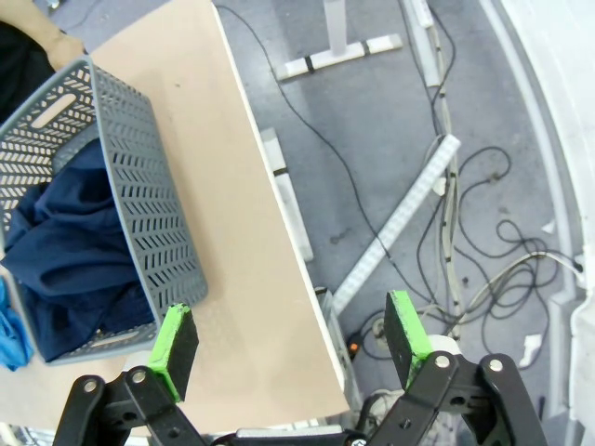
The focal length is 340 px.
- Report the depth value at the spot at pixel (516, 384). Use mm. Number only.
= 74
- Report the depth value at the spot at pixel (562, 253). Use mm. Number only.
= 1095
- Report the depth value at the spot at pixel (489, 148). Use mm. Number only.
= 1140
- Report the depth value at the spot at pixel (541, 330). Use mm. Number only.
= 1138
